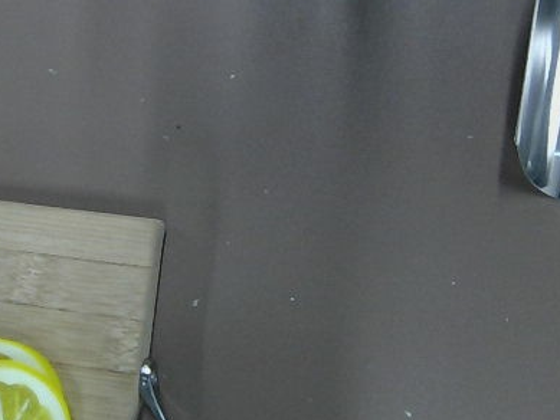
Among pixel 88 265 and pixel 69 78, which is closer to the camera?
pixel 88 265

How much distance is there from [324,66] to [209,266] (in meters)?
0.104

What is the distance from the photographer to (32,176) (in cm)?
30.4

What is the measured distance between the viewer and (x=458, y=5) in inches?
11.55

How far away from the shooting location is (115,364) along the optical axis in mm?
282

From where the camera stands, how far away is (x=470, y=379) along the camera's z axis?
0.957ft

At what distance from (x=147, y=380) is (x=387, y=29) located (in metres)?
0.186

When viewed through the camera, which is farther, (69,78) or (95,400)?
(69,78)

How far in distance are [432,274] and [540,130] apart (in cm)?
7.6

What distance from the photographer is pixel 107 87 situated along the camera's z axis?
0.994 ft

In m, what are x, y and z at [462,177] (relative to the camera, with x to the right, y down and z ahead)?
(0.080, -0.014, 0.293)

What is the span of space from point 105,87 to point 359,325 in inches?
6.20

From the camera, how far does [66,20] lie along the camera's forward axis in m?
0.305

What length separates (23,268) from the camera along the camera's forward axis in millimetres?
285

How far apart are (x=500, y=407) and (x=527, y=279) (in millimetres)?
55

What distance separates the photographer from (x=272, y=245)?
11.71 inches

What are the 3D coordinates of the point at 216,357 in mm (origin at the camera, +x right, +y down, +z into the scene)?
(-28, 65, 298)

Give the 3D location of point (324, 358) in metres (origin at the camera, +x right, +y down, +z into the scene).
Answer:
(0.019, 0.065, 0.296)

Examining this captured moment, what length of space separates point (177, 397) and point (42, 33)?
0.585 feet

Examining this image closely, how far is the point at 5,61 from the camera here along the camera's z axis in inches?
12.06
